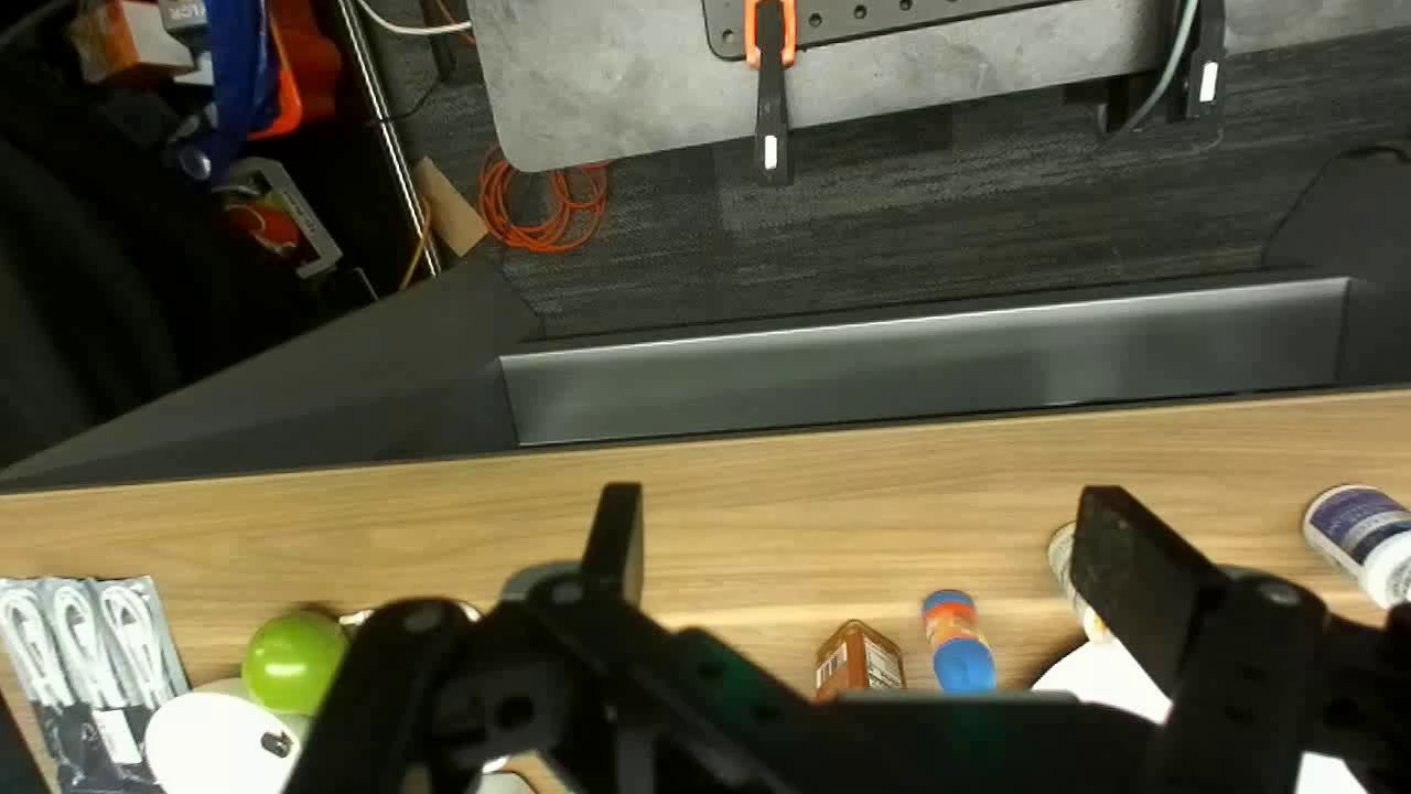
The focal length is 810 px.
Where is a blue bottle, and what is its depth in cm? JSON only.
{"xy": [957, 640], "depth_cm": 46.0}
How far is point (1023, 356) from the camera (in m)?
1.212
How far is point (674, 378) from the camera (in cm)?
130.2
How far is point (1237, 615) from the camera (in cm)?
10.9
